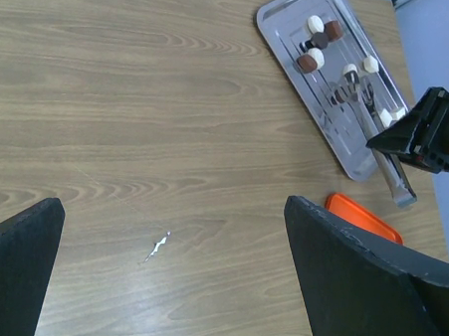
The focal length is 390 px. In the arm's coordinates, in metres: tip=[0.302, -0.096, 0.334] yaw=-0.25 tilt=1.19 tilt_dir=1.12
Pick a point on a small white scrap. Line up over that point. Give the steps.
Small white scrap: pixel (157, 247)
Spot straight below the gripper: (48, 245)
Offset right in the image ~ 0.135 m
Offset up in the image ~ -0.001 m
Image right, in the arm's axes = (cos(yaw), sin(yaw)) = (cos(-0.25), sin(-0.25)) = (0.969, -0.247)
Image up, in the arm's axes = (-sin(yaw), cos(yaw)) = (0.247, 0.969)
Move = offset right * image right + offset up * image up = 0.135 * (0.969, -0.247) + (-0.001) * (0.247, 0.969) = (0.131, -0.034) m
Target = tip + move = (0.302, -0.096) + (0.131, -0.034) = (0.433, -0.130) m
Length of the move = sqrt(0.131**2 + (-0.034)**2) = 0.135 m
Lined up already (within 0.02 m)? 0.135 >= 0.02, so no
